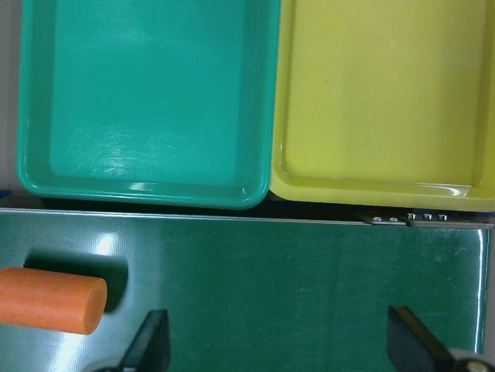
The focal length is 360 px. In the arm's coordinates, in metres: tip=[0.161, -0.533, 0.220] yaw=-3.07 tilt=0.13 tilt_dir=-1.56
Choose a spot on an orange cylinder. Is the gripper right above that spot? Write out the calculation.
Orange cylinder: pixel (39, 298)
Spot straight below the gripper: (262, 254)
Gap right in the image ≈ -0.180 m
Gap up in the image ≈ -0.025 m
Image right, in the arm's axes = (cos(yaw), sin(yaw)) = (cos(-3.07), sin(-3.07)) = (-0.997, -0.072)
Image up, in the arm's axes = (-sin(yaw), cos(yaw)) = (0.072, -0.997)
Move = gap right × image right + gap up × image up = -0.180 × (-0.997, -0.072) + (-0.025) × (0.072, -0.997) = (0.178, 0.038) m
Goal = tip + move = (0.161, -0.533) + (0.178, 0.038) = (0.339, -0.495) m
Length of the move = √(0.178² + 0.038²) = 0.182 m
Lined up (within 0.02 m)? 0.182 ≥ 0.02, so no
